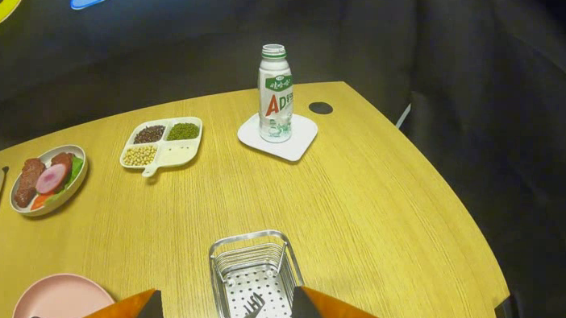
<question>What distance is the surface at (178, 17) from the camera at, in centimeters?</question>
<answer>50.4cm.</answer>
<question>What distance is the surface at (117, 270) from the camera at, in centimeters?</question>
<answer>26.0cm.</answer>
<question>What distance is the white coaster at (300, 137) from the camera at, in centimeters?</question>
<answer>48.9cm.</answer>
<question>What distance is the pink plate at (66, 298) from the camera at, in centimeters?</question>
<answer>20.0cm.</answer>
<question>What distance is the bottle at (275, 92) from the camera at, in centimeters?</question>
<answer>41.3cm.</answer>
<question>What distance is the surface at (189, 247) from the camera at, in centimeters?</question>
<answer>30.4cm.</answer>
